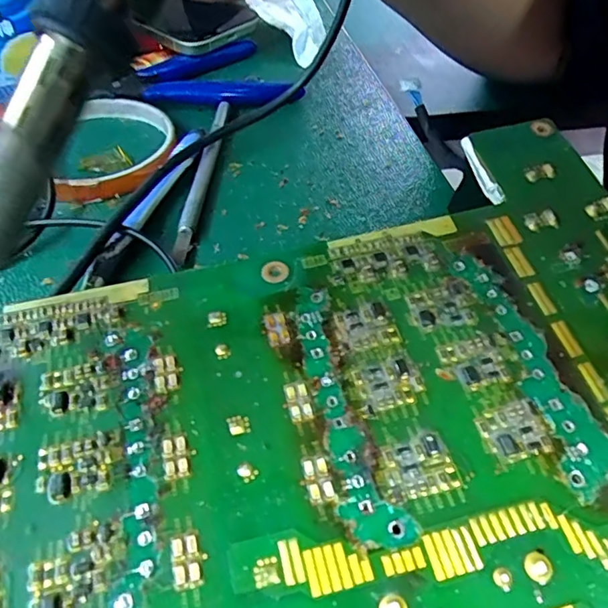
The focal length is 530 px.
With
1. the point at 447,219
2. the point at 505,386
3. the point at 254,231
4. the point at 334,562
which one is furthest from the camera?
the point at 254,231

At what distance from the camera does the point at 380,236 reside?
0.15m

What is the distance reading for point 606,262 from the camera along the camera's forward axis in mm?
143

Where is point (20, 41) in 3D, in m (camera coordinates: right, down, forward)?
(-0.147, -0.136, 0.273)

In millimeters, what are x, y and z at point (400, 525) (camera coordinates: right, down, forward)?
(19, 44, 105)

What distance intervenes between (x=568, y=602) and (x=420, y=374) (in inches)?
2.03

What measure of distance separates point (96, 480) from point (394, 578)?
6.3cm

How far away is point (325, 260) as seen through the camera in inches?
5.74

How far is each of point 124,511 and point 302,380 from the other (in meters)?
0.05

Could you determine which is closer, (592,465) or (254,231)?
(592,465)

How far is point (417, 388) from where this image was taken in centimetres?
12.3

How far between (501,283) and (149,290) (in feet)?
0.31

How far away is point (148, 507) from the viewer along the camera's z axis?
107 millimetres

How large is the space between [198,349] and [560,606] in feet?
0.30

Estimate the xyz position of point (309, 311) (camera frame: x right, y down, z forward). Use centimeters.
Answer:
(0.1, 0.2, 13.6)

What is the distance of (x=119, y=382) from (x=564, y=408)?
0.337 ft

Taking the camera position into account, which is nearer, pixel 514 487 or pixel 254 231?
pixel 514 487

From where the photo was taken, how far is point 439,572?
10.0cm

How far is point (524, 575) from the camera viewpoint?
0.10m

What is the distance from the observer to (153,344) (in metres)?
0.13

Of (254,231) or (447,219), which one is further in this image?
(254,231)

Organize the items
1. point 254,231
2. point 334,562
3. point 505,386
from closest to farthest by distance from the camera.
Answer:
point 334,562
point 505,386
point 254,231

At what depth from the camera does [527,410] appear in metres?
0.12
